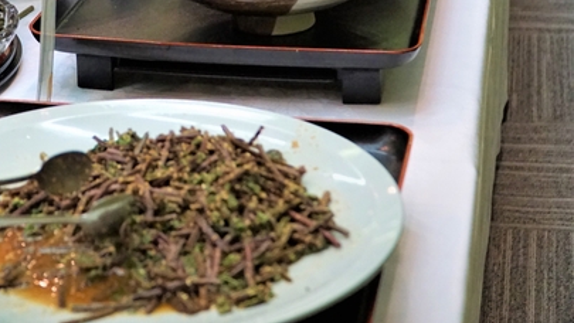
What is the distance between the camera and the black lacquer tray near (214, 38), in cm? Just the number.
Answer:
179
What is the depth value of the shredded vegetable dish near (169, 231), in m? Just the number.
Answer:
1.42
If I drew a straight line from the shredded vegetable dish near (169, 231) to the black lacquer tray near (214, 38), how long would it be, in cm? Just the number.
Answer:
40
